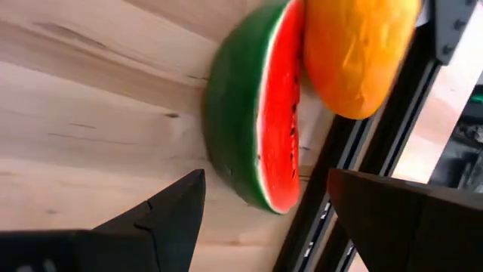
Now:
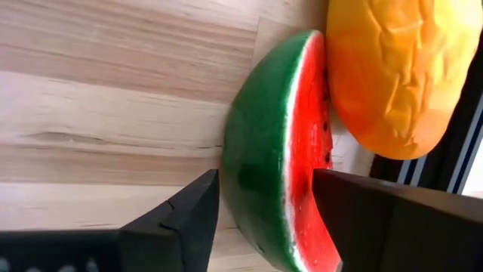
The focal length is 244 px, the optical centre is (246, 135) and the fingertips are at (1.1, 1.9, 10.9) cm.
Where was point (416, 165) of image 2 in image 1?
[367, 123]
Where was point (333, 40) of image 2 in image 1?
[311, 2]
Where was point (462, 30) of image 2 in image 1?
[403, 8]
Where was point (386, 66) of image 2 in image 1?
[347, 26]
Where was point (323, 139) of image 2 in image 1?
[293, 91]
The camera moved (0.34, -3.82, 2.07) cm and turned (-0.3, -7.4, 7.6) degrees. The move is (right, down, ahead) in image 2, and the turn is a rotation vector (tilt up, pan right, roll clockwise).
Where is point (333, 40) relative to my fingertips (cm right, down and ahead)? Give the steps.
Same point in image 1: (311, 2)
Lens distortion: small
Without the rotation = (311, 2) rotated by (0.3, 7.4, -7.6) degrees = (327, -15)
Disparity in y = -15 - 40 = -55 px
Pixels from centre = -15 - 135 = -150 px
Depth = (focal length · move down - pixels from centre · move ahead) / disparity = (244 · (-3.82) - (-150) · 2.07) / (-55) = (-932.08 - (-310.5)) / (-55) = -621.58 / (-55) = 11.3 cm
Right of the camera = (x - centre x) · depth / focal length = (333 - 246) · 11.3 / 244 = 4.0 cm
Down from the camera = (y - centre y) · depth / focal length = (40 - 135) · 11.3 / 244 = -4.4 cm
From the fingertips = (right, down, depth) - fingertips = (4.0, -4.4, 11.3) - (1.1, 1.9, 10.9) = (2.9, -6.3, 0.4) cm
Between the fingers? no
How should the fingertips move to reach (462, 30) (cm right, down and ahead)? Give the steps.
Same point in image 1: (403, 8)
Lens distortion: small
Without the rotation = (403, 8) rotated by (0.3, 7.4, -7.6) degrees = (431, -30)
Disparity in y = -30 - 30 = -60 px
Pixels from centre = -30 - 135 = -165 px
Depth = (focal length · move down - pixels from centre · move ahead) / disparity = (244 · (-3.82) - (-165) · 2.07) / (-60) = (-932.08 - (-341.55)) / (-60) = -590.53 / (-60) = 9.8 cm
Right of the camera = (x - centre x) · depth / focal length = (462 - 246) · 9.8 / 244 = 8.7 cm
Down from the camera = (y - centre y) · depth / focal length = (30 - 135) · 9.8 / 244 = -4.2 cm
From the fingertips = (right, down, depth) - fingertips = (8.7, -4.2, 9.8) - (1.1, 1.9, 10.9) = (7.6, -6.1, -1.1) cm
Between the fingers? no
